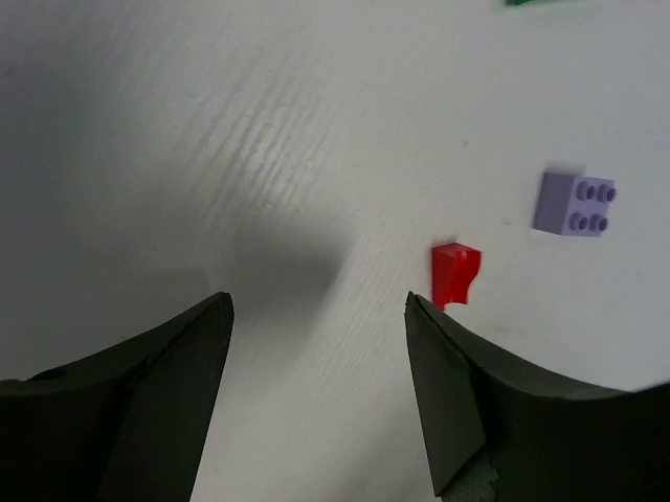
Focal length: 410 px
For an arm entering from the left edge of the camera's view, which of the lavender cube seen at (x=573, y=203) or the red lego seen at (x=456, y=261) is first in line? the red lego
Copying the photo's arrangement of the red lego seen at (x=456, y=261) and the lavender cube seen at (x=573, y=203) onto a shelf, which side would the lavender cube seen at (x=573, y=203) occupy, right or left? right
